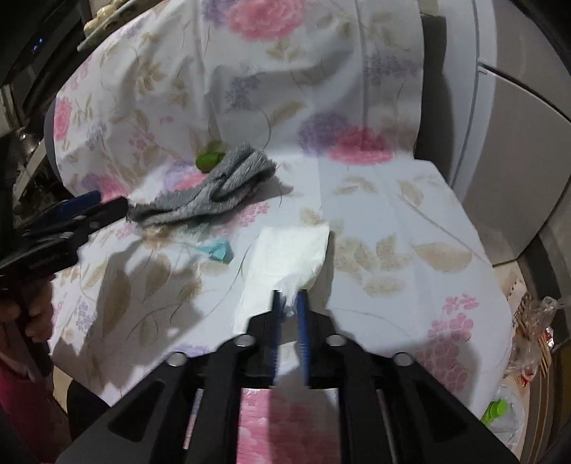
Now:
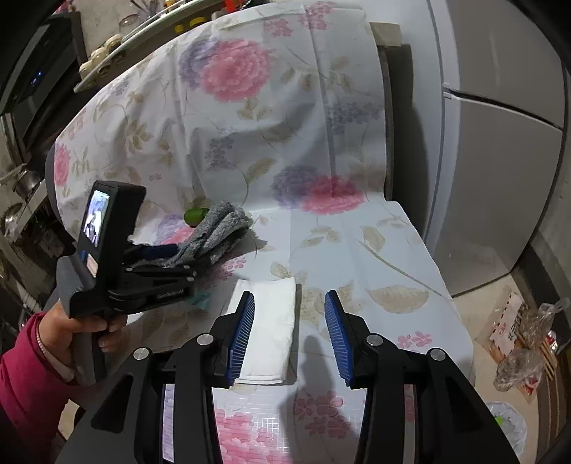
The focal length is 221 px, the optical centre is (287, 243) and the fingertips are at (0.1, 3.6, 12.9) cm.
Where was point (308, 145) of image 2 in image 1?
[341, 93]
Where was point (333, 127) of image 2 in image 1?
[370, 77]
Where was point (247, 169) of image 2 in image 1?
[272, 112]
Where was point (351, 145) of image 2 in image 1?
[386, 98]
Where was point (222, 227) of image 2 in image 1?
[246, 166]
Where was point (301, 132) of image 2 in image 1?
[335, 78]
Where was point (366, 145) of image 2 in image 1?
[401, 100]
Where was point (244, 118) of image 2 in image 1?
[273, 58]
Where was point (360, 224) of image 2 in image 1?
[396, 178]
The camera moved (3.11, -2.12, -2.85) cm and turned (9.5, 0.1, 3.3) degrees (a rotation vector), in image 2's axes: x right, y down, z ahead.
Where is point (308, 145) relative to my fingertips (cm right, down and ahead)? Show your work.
In image 1: (341, 93)
Lens distortion: too large to triangulate
Depth ≈ 29.4 cm
Right of the camera ≈ 3.0 cm
Down from the camera ≈ -14.0 cm
Offset = (right, down, depth) - fingertips = (3.0, -14.0, 29.4) - (0.1, 3.6, 12.9) = (2.9, -17.6, 16.5) cm
Between the fingers? no
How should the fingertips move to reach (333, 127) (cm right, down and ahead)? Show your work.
In image 1: (370, 77)
Lens distortion: too large to triangulate
Depth ≈ 27.2 cm
Right of the camera ≈ 6.4 cm
Down from the camera ≈ -16.1 cm
Offset = (right, down, depth) - fingertips = (6.4, -16.1, 27.2) - (0.1, 3.6, 12.9) = (6.3, -19.7, 14.3) cm
Between the fingers? no
